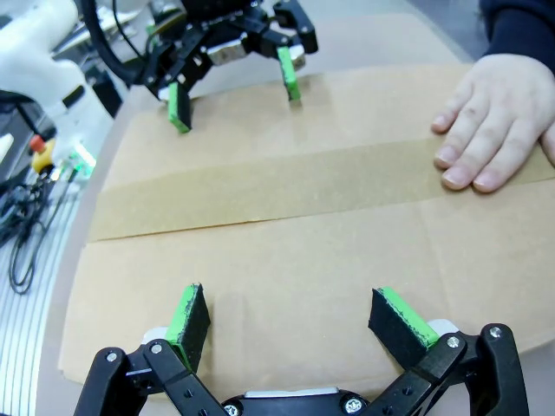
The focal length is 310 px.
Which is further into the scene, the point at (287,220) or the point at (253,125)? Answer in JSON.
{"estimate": "point at (253,125)"}
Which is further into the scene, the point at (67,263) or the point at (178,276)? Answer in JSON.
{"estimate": "point at (67,263)"}
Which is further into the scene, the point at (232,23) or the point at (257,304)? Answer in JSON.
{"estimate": "point at (232,23)"}
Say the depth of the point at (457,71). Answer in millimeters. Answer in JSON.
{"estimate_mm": 234}
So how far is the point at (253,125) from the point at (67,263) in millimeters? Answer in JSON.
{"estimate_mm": 291}
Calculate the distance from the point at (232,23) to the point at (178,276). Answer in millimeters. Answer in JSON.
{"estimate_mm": 210}
